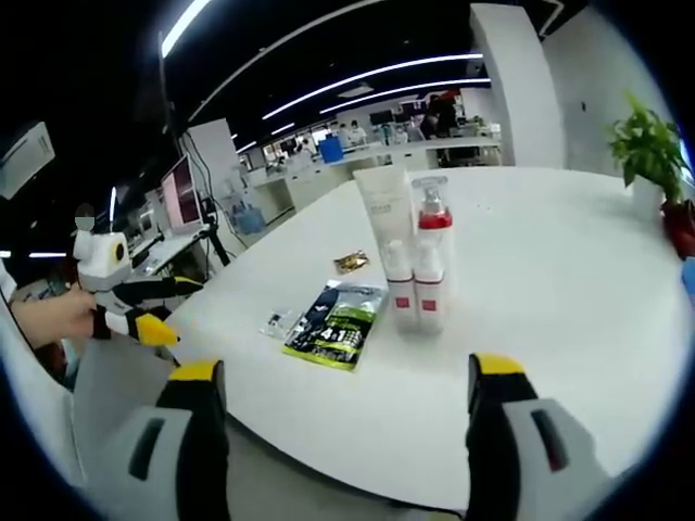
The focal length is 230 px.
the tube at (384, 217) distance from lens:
10 in.
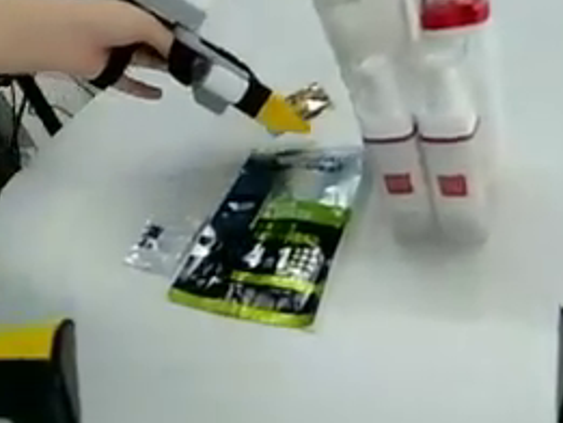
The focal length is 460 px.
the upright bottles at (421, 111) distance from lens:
8 in.
